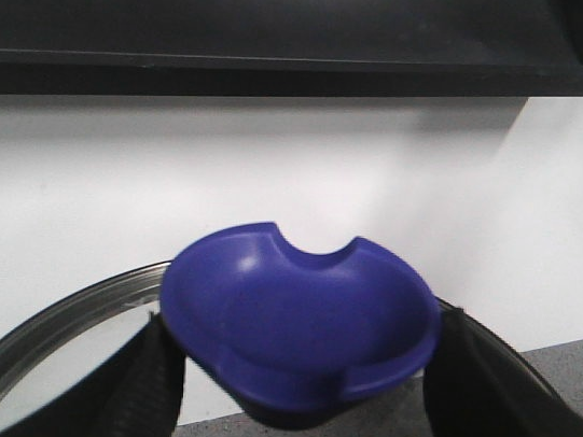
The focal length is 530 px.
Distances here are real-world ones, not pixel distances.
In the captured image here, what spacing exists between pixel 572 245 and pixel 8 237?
0.493 metres

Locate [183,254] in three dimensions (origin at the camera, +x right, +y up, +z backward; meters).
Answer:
(-0.024, -0.008, -0.120)

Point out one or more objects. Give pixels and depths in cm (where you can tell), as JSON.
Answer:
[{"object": "glass lid", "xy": [52, 333]}, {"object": "dark blue knob", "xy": [301, 322], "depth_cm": 11.9}]

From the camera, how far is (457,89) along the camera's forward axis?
33.1cm

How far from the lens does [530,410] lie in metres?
0.078

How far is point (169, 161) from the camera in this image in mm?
354

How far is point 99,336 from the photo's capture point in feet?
1.314

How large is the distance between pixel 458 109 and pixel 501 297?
0.216 m

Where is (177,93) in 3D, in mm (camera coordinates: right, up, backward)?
(-59, 65, -274)

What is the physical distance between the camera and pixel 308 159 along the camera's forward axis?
15.29 inches

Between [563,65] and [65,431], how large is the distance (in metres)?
0.368

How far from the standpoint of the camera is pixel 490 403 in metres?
0.084

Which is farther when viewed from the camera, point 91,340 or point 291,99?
point 91,340

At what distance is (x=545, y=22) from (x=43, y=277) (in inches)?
14.77

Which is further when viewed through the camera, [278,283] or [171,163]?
[171,163]

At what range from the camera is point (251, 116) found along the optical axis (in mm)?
359

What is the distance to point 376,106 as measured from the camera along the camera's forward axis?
38.7 cm
